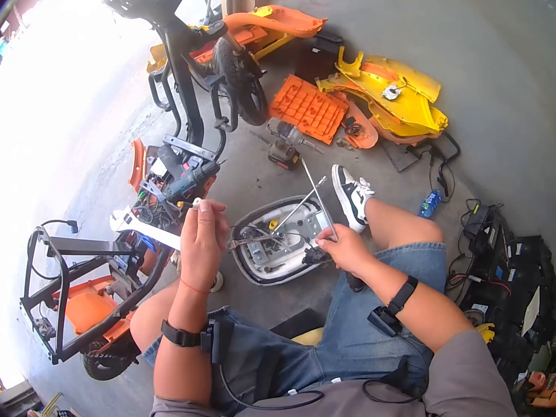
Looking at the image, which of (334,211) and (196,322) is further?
(334,211)

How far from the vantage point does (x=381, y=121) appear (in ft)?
2.549

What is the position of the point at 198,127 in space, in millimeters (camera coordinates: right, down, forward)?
(-254, -256, 667)

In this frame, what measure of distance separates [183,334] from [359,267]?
32.1 cm

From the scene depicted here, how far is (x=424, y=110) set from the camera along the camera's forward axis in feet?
2.448

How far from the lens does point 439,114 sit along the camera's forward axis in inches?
30.67

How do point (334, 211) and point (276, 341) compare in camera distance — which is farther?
point (334, 211)

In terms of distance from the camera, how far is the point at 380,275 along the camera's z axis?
0.368 metres

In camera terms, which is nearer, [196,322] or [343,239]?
[196,322]

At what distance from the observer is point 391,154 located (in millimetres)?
982

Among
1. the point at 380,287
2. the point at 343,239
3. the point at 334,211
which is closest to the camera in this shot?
the point at 380,287

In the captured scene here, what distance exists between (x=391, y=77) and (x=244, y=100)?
0.667m

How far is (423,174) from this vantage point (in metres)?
1.042

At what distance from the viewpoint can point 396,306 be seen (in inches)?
13.43

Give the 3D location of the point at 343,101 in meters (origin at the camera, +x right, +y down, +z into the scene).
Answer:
(0.316, -0.528, 1.009)

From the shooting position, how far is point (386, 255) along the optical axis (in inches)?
18.05

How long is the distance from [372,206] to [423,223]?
0.323 meters

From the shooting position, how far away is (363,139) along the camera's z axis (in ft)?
3.167

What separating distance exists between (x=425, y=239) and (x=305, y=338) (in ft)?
1.282

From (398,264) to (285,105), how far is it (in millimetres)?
838

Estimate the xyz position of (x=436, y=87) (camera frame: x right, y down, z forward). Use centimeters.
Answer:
(65.2, -51.1, 69.4)

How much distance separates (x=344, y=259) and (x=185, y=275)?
0.283m

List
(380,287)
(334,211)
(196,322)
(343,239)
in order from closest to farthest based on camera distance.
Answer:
(196,322) → (380,287) → (343,239) → (334,211)
